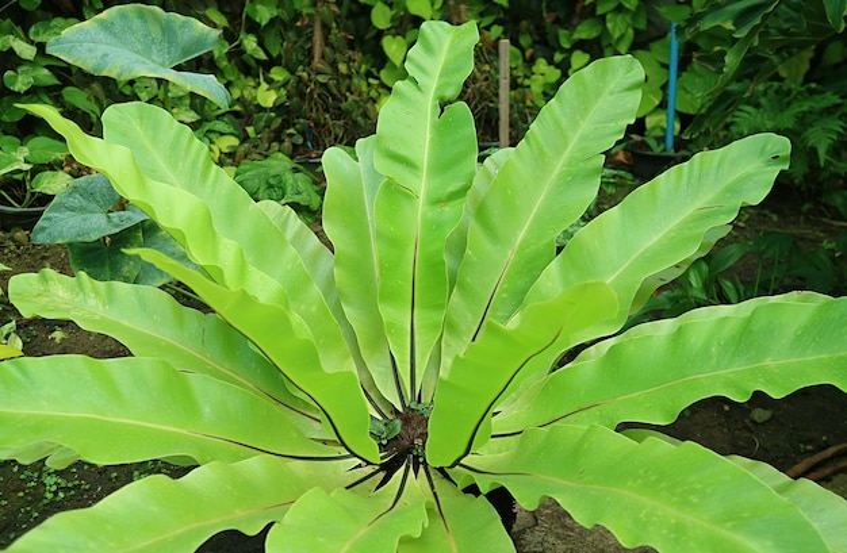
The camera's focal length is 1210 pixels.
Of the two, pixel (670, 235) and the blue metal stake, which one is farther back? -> the blue metal stake
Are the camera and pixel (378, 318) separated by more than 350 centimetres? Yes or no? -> no
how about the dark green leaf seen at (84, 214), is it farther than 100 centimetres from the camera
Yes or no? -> yes
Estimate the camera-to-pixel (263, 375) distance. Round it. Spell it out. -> one hundred ninety-eight centimetres
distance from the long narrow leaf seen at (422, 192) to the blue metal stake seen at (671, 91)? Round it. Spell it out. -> two hundred seventy centimetres
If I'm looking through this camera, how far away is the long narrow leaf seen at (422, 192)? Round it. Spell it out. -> two hundred five centimetres
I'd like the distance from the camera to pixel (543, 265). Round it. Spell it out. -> two hundred five centimetres
